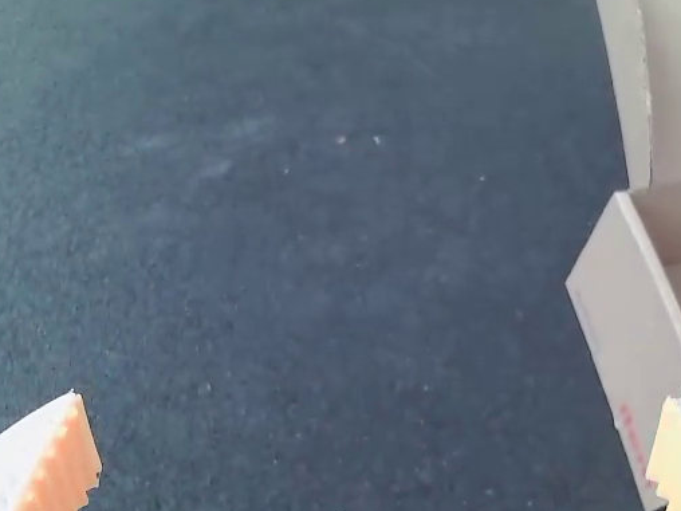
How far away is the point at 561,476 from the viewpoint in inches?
12.45

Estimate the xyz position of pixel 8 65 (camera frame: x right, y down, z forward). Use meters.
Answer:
(-0.233, -0.135, 0.446)

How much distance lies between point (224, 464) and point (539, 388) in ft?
0.497

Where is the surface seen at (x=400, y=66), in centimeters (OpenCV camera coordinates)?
(3.5, -11.6, 43.7)

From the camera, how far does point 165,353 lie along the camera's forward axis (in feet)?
1.135

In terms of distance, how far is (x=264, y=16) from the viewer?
1.508 ft

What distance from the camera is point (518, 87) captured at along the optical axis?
1.413ft

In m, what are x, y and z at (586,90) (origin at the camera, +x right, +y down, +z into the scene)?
(0.152, -0.105, 0.432)

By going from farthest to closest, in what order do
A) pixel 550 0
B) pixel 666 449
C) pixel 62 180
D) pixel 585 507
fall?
pixel 550 0 > pixel 62 180 > pixel 585 507 > pixel 666 449

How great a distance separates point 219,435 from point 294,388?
0.042 m

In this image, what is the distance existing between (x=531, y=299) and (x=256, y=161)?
0.164 m

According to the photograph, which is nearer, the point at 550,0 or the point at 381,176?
the point at 381,176

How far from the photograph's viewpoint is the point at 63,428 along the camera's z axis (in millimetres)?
115

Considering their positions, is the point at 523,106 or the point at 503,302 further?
the point at 523,106

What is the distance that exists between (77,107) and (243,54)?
0.110 meters

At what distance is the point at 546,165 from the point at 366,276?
0.409ft

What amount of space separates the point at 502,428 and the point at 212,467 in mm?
134

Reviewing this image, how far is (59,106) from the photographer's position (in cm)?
42.4

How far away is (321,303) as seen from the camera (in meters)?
0.359

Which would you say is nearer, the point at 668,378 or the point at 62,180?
the point at 668,378

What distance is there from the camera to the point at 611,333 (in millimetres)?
316

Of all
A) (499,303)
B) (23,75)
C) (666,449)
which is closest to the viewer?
(666,449)

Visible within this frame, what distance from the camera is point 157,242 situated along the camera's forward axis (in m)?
0.376
